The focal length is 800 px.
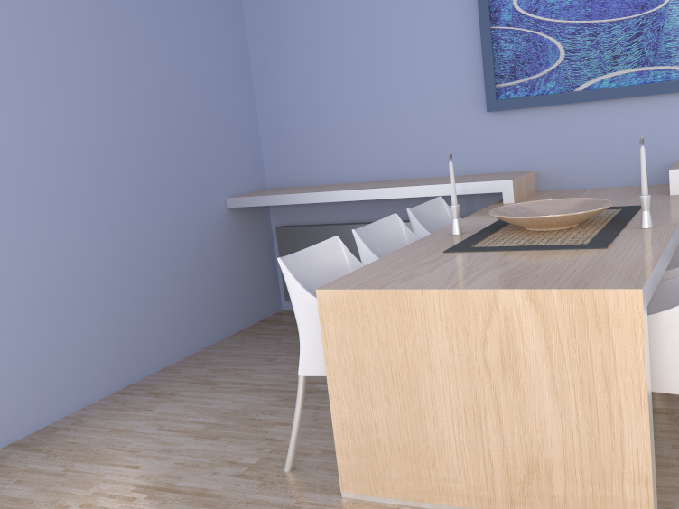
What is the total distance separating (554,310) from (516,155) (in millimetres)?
2472

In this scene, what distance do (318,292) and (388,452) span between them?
56 cm

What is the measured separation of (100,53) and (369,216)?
1.87 m

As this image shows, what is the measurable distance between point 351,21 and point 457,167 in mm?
1103

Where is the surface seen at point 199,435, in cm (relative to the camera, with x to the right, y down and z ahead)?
(-59, 76, 341)

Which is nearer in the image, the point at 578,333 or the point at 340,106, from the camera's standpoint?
the point at 578,333

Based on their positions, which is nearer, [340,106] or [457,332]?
[457,332]

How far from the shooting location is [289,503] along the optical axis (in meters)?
2.70

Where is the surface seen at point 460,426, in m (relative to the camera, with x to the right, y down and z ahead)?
(0.37, 0.52, 2.43)

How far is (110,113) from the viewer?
4156 mm

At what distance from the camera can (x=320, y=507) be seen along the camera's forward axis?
8.67ft

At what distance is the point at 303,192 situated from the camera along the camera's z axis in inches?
187

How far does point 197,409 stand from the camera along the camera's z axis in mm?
3737

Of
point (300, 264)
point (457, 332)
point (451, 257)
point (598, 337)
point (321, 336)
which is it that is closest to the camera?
point (598, 337)

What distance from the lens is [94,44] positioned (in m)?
4.07

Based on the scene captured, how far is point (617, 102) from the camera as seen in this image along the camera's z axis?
4.22 meters

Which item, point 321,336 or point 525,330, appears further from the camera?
point 321,336

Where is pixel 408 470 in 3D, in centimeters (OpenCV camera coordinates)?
(22, 69, 255)

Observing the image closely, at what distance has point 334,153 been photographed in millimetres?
5093

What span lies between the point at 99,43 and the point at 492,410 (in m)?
2.85

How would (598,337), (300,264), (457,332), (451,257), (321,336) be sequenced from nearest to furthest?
(598,337)
(457,332)
(321,336)
(451,257)
(300,264)

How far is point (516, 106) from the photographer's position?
4.42 meters

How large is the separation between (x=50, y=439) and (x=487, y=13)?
310cm
